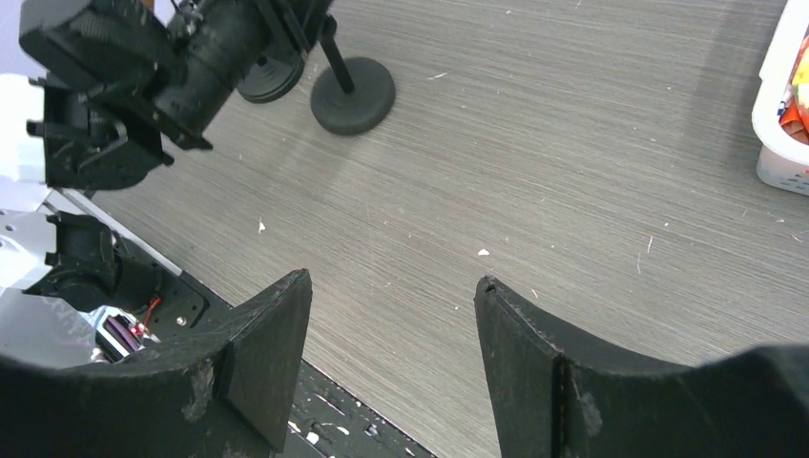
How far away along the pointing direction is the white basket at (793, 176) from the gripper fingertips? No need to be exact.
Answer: 159 mm
